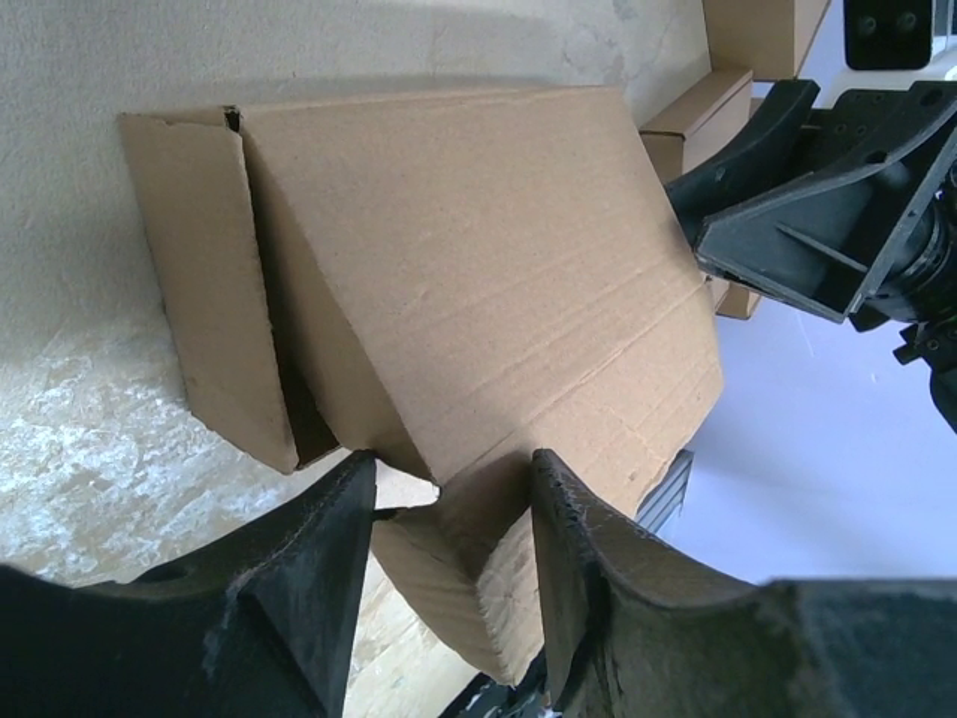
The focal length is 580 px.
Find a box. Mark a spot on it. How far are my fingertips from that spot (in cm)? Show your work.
Where the fingertips would meet: at (453, 462), depth ≈ 14.8 cm
Box: at (446, 283), depth ≈ 14.5 cm
Forward = object depth − fingertip depth = 14.5 − 14.8 = -0.3 cm
Right of the fingertips ≈ -0.2 cm
Down from the fingertips ≈ -4.5 cm
Total distance = √(forward² + right² + down²) = √((-0.3)² + (-0.2)² + (-4.5)²) = 4.5 cm
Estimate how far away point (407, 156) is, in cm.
14.9
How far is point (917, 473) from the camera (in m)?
0.60
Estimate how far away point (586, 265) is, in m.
0.19
